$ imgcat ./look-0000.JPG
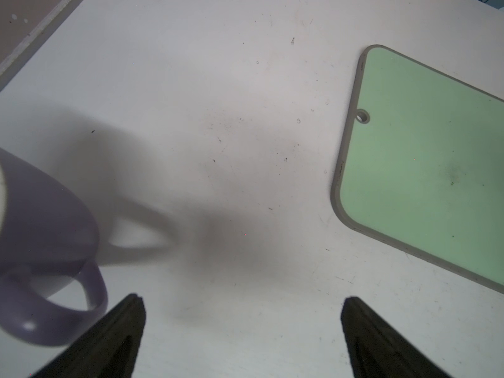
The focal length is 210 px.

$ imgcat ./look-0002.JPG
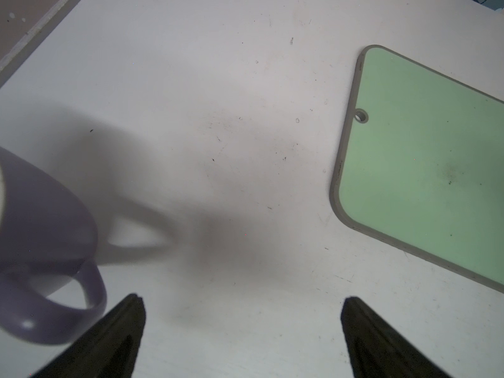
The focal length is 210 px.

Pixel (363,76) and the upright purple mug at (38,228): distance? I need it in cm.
roughly 32.4 centimeters
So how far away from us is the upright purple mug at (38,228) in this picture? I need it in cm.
roughly 9.4 centimeters
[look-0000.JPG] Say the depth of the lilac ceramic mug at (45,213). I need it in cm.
roughly 10.1 centimeters
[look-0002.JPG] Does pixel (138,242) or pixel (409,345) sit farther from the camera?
pixel (138,242)
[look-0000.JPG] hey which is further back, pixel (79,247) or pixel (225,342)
pixel (225,342)
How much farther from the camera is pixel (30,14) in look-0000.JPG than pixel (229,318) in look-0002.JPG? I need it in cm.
5.9 centimeters
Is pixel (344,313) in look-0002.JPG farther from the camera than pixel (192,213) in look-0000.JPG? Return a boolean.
false
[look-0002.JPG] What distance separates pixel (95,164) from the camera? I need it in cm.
roughly 18.6 centimeters
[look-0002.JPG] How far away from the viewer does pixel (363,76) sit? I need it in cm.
roughly 26.2 centimeters
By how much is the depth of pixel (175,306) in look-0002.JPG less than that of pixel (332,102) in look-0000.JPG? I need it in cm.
8.2 centimeters
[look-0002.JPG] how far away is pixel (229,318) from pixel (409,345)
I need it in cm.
roughly 13.3 centimeters
